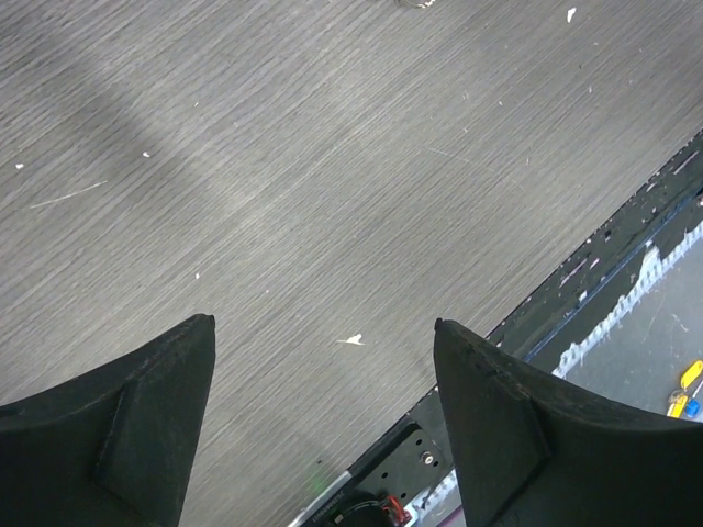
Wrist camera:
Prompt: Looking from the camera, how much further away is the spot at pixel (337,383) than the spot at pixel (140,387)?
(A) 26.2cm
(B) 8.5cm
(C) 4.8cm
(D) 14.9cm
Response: A

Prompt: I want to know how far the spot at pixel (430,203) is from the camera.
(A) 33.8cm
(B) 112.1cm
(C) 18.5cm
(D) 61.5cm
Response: A

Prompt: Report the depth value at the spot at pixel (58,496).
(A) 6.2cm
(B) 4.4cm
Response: A

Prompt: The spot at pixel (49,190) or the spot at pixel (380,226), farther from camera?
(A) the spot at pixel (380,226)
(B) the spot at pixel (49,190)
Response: A

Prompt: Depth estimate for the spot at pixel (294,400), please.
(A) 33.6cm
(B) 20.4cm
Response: A

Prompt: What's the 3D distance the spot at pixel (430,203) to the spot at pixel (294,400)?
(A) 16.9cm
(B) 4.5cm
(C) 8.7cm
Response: A

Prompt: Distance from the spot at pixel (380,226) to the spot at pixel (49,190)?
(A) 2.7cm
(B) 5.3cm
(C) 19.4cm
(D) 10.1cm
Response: C

